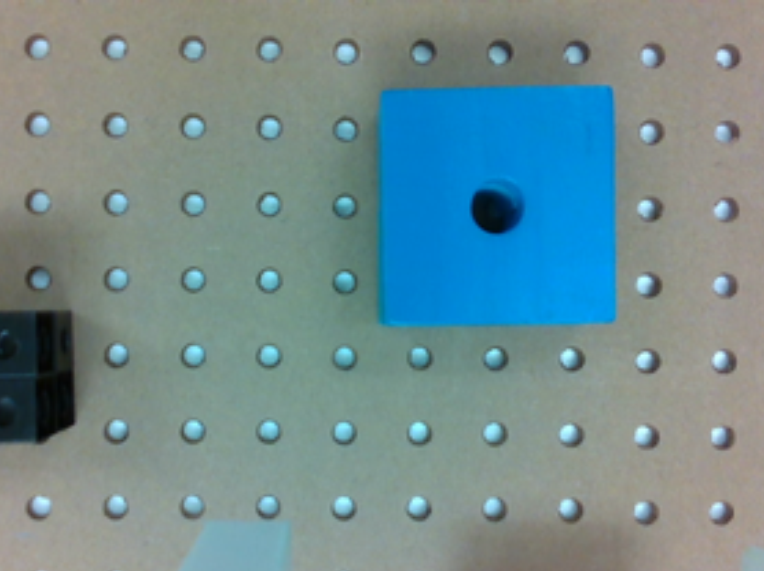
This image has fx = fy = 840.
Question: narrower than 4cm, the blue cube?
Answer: nope

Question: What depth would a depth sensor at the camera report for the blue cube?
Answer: 25.2cm

